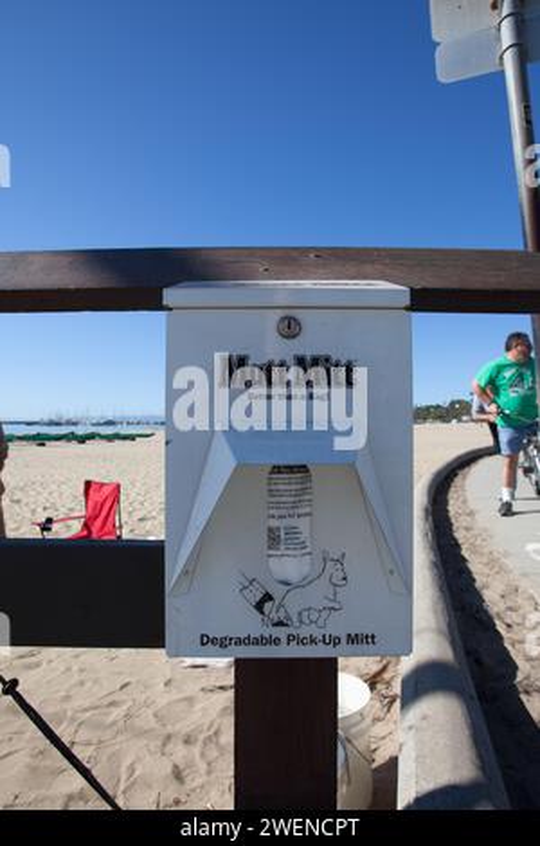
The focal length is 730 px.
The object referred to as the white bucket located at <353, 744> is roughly 0.33 metres long.
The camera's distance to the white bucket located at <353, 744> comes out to 1.79 metres.
